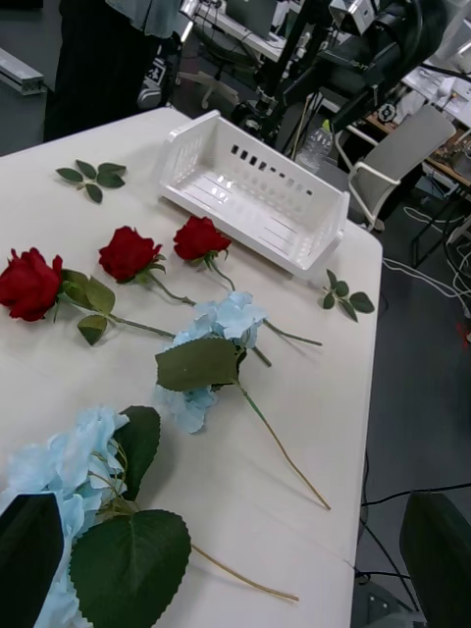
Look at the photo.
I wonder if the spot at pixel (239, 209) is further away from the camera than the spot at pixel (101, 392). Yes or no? yes
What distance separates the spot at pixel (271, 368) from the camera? Approximately 0.576m.
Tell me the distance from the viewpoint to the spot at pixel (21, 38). Depth: 2.556m.
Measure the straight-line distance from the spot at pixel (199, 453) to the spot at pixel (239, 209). About 0.559m, straight-line.
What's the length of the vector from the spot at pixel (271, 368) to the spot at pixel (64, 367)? Looks like 0.286m.
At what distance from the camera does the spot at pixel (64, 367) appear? Close to 0.437m.
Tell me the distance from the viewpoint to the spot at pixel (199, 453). 0.439m from the camera.
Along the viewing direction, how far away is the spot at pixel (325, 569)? It's about 0.412m away.
